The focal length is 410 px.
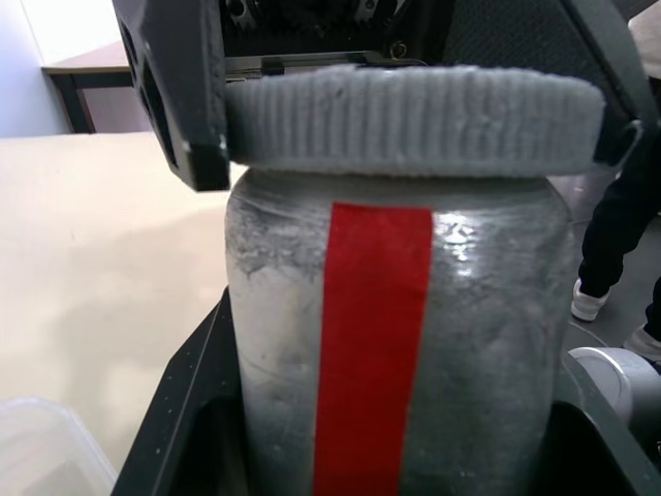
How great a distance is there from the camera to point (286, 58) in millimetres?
108

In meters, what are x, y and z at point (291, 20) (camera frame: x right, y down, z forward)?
(-0.010, -0.059, 0.105)

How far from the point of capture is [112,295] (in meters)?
0.333

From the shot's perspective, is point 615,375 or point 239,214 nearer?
point 239,214

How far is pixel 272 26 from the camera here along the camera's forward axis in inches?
4.13

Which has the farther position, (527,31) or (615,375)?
(615,375)

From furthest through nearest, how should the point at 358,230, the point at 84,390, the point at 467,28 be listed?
the point at 84,390 → the point at 467,28 → the point at 358,230

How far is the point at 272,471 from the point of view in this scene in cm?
6.1

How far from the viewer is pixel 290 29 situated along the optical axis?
0.348 ft

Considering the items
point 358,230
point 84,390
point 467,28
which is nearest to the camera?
point 358,230

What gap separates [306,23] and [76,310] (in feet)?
1.008

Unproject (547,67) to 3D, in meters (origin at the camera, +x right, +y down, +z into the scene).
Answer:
(0.035, -0.029, 0.066)

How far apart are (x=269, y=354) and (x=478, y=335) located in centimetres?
2.9

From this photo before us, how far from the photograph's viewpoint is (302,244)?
5.6 centimetres

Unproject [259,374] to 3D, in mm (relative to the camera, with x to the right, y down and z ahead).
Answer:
(-10, 18, 58)

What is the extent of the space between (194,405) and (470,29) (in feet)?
0.286

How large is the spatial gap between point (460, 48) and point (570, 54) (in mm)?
32

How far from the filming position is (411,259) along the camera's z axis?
5.5 centimetres

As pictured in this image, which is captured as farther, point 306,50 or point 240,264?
point 306,50

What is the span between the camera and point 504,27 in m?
0.072

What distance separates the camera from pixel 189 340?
70 mm
